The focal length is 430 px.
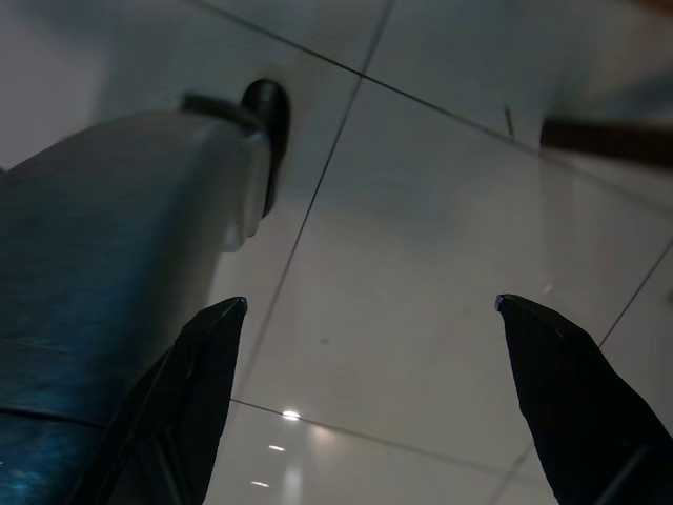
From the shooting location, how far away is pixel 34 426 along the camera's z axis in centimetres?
8.4

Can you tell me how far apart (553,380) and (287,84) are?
53.4cm

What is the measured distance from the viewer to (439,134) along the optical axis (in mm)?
588

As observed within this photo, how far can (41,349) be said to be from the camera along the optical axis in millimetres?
95

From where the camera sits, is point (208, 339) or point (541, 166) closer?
point (208, 339)

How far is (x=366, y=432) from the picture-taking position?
76.4 cm

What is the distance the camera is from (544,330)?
91 millimetres

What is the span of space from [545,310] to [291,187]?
0.519 metres

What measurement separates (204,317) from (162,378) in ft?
0.070

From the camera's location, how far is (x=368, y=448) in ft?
2.545

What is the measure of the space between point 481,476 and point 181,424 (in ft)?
2.962

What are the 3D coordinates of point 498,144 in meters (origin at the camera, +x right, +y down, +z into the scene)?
(0.229, -0.146, 0.601)

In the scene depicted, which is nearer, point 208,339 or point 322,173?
point 208,339

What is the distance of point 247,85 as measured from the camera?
1.796ft

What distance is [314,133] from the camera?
1.879ft

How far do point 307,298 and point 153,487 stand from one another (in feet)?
1.940

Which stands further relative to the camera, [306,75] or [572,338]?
[306,75]

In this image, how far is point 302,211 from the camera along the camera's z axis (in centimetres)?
60.8

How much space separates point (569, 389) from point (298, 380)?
66.7 centimetres

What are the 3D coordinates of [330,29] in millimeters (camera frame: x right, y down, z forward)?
(-9, -276, 538)

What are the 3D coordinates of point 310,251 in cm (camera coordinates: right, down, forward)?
(-3.9, 0.6, 63.0)
